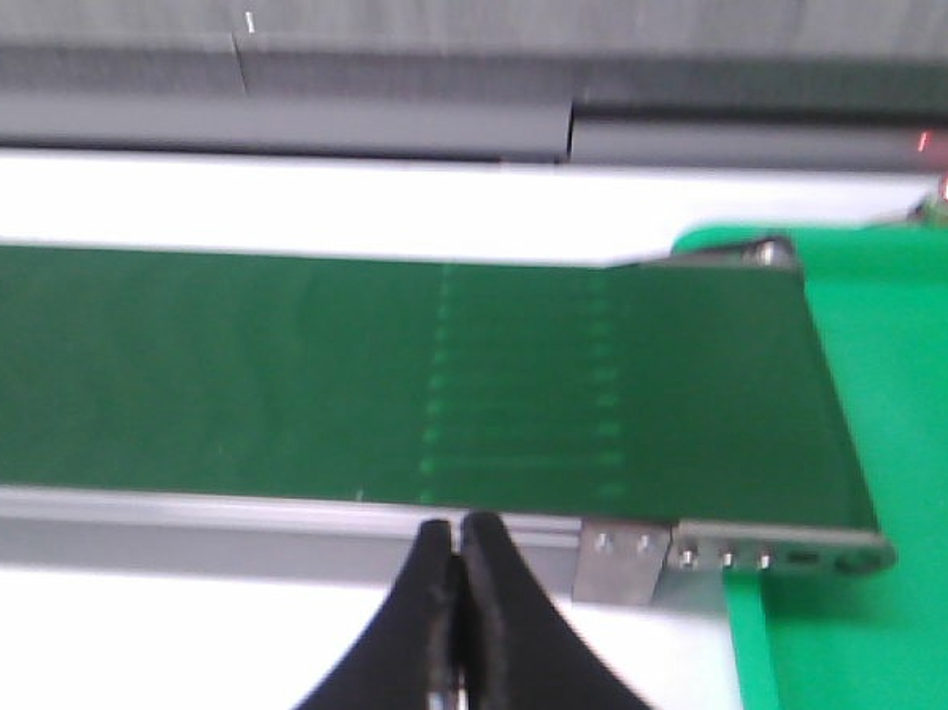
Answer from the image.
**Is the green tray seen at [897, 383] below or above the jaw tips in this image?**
The green tray seen at [897, 383] appears above the jaw tips in the image.

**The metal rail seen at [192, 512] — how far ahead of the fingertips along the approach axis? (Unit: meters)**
Looks like 0.174 m.

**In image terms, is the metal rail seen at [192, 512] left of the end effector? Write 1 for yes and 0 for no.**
1

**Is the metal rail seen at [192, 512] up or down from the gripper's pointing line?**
Shift down.

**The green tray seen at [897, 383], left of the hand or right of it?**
Right!

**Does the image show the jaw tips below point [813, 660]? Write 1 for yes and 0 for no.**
0.

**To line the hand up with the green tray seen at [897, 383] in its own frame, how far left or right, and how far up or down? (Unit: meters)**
The gripper should go 0.233 m to the right and 0.089 m down.

